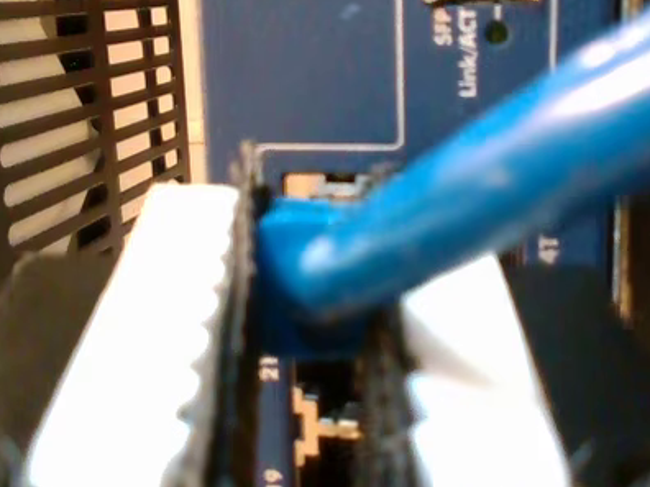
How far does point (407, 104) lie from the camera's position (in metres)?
0.137

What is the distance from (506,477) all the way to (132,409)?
28 mm

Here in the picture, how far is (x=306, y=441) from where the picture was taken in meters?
0.153

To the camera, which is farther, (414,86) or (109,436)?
(414,86)

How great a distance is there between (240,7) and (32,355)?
2.83 inches

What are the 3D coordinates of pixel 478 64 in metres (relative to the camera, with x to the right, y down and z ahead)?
(0.021, -0.024, 0.133)

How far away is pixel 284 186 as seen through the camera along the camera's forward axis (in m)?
0.144

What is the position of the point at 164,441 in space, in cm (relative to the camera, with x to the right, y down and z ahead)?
(-1.1, 1.4, 7.2)

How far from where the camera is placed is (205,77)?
5.62 inches

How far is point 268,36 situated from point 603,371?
0.076 m

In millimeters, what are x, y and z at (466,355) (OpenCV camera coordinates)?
(12, 9, 83)

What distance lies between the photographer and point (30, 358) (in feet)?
0.266

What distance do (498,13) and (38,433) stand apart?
0.085m

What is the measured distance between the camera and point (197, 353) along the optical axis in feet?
0.268

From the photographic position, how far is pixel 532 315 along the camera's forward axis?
0.089 m

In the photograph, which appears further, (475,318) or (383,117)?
(383,117)

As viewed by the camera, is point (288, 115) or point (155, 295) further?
point (288, 115)

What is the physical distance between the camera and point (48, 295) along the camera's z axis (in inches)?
3.53

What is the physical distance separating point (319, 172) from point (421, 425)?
0.073 meters

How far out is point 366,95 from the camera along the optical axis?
138 millimetres
